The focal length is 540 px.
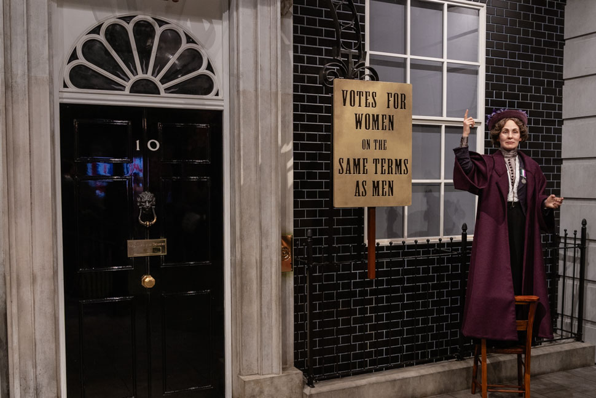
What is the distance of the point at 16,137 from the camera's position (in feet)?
11.6

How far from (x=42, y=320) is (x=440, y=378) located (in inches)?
131

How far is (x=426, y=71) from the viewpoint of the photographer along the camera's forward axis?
5273 mm

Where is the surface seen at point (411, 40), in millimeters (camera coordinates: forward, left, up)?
(5176, -1088, 1508)

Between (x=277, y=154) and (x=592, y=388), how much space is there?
3.60 metres

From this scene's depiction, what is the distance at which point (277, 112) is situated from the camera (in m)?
4.32

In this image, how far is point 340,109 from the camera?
4.04 m

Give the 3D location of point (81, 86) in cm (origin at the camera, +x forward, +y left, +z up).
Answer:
(391, 156, 81)

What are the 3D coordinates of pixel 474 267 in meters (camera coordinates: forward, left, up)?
(4.49, -1.46, -0.57)

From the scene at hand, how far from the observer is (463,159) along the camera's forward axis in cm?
445

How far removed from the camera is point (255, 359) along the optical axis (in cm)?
431

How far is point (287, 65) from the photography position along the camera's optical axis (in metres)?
4.51

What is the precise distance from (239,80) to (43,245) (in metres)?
1.85

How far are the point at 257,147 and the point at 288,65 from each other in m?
0.78

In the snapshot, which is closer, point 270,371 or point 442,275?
point 270,371

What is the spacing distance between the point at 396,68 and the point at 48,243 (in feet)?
11.0

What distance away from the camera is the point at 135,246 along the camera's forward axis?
161 inches

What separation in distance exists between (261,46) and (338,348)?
2688mm

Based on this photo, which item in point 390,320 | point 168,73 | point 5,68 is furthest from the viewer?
point 390,320

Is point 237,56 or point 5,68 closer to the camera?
point 5,68

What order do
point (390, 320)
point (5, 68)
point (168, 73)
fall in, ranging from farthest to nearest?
point (390, 320), point (168, 73), point (5, 68)

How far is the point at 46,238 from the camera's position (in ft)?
12.0

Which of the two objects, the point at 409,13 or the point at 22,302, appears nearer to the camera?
the point at 22,302
